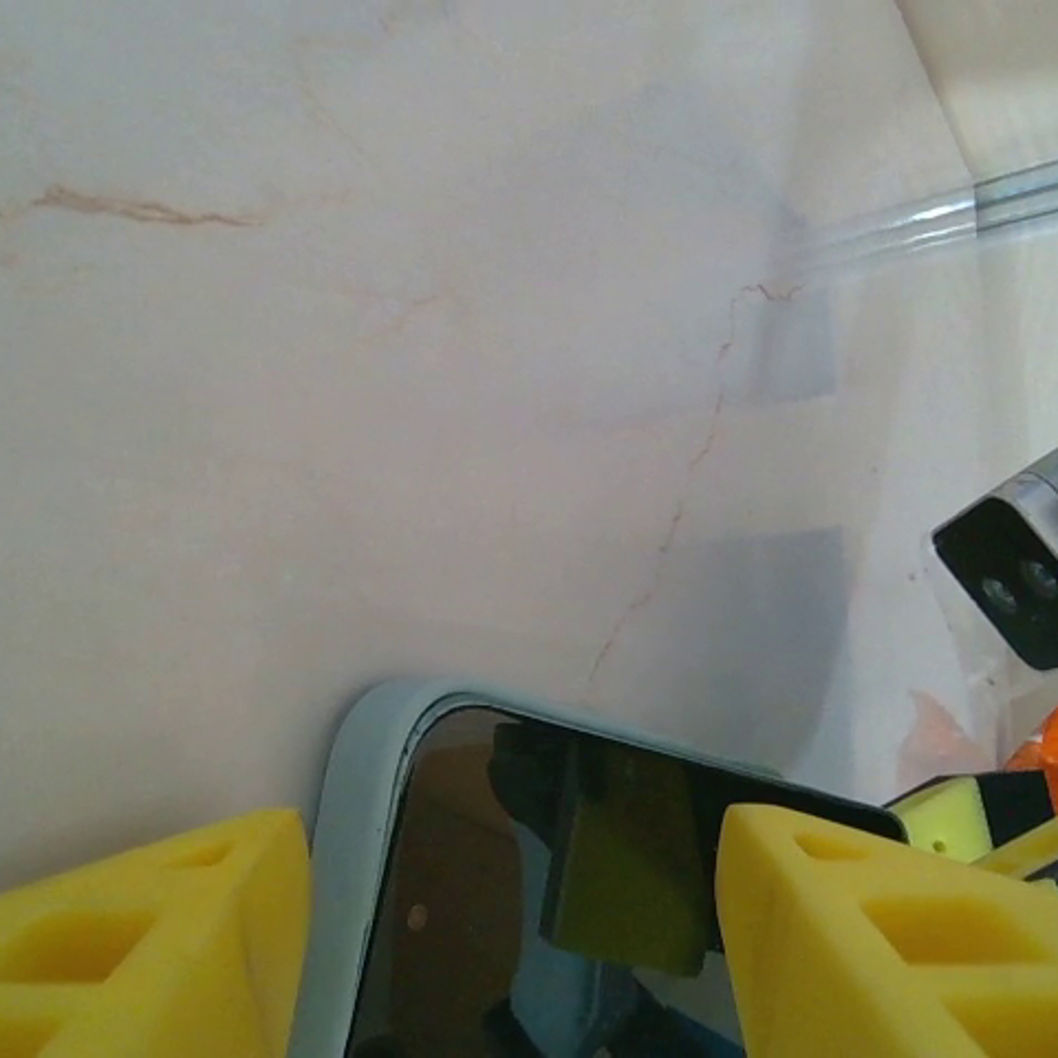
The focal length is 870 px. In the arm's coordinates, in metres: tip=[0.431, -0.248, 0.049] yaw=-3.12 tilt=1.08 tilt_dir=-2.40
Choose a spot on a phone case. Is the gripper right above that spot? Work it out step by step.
Phone case: pixel (347, 794)
Where the gripper would land: (373, 832)
Offset right in the picture: about 0.000 m
Offset up in the picture: about 0.004 m
Picture right, in the arm's axes = (cos(yaw), sin(yaw)) = (cos(-3.12), sin(-3.12)) = (-1.000, -0.022)
Picture up, in the arm's axes = (-sin(yaw), cos(yaw)) = (0.022, -1.000)
Move = offset right * picture right + offset up * picture up = 0.000 * (-1.000, -0.022) + 0.004 * (0.022, -1.000) = (0.000, -0.004) m
New position = tip + move = (0.431, -0.248) + (0.000, -0.004) = (0.431, -0.252) m
Distance to move = sqrt(0.000^2 + (-0.004)^2) = 0.004 m
Lined up (within 0.02 m)? 0.004 < 0.02, so yes
